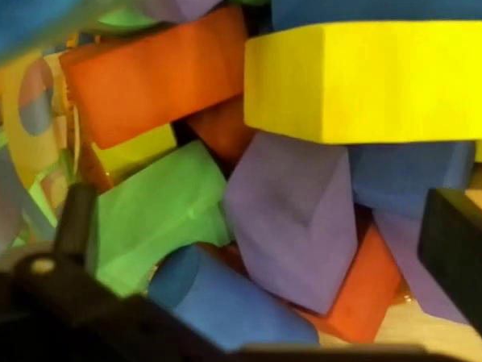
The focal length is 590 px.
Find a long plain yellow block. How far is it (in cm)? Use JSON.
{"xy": [442, 84], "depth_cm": 18.2}
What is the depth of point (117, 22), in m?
0.232
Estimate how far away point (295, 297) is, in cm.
26.2
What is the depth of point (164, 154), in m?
0.278
